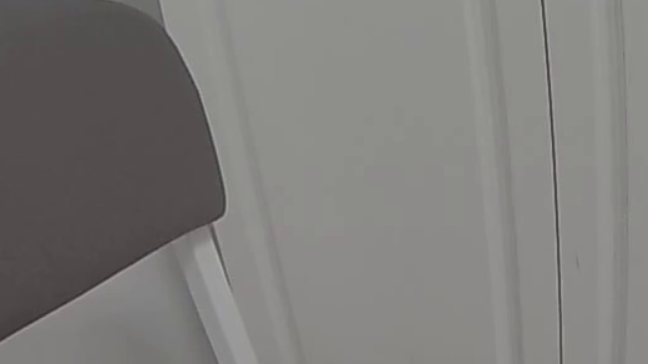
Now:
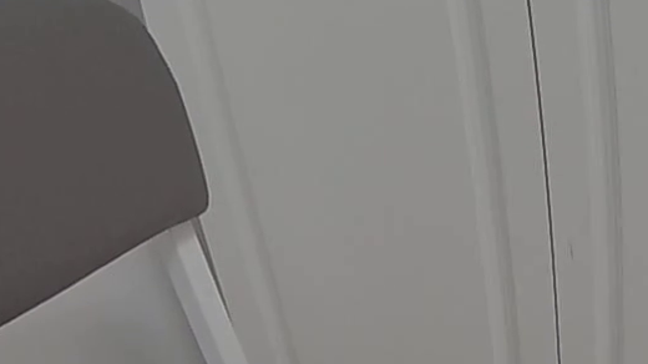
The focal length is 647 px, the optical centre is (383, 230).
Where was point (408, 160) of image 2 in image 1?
[420, 169]
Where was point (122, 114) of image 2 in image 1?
[146, 121]
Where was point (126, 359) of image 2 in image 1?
[135, 356]
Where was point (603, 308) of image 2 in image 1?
[607, 319]
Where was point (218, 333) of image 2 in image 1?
[230, 335]
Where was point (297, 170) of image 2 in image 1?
[311, 176]
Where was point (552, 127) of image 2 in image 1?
[562, 142]
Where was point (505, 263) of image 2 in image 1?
[512, 273]
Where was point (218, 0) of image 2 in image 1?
[238, 8]
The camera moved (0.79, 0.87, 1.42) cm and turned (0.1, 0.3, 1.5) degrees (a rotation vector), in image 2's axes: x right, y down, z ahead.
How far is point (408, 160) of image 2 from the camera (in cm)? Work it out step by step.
Same point in image 1: (420, 169)
Lens distortion: small
Without the rotation = (420, 169) rotated by (-0.1, -0.3, -1.5) degrees = (415, 169)
Parallax in y = 169 - 160 = 9 px, too small to triangulate
Depth ≈ 67.5 cm
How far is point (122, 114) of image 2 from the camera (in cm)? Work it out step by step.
Same point in image 1: (146, 121)
Lens distortion: too large to triangulate
Depth ≈ 44.8 cm
